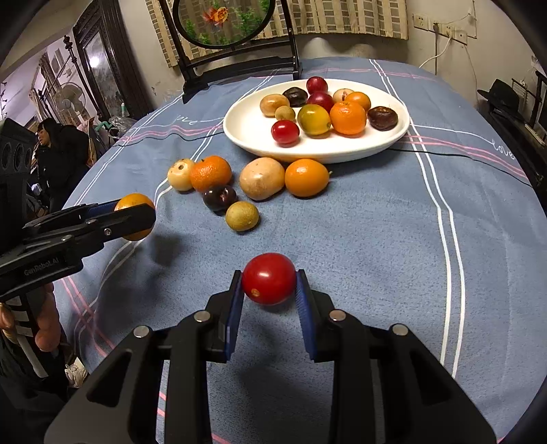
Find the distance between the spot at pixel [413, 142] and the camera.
approximately 207 millimeters
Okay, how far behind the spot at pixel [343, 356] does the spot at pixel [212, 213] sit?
approximately 149 millimeters
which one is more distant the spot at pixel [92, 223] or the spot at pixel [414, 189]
the spot at pixel [414, 189]
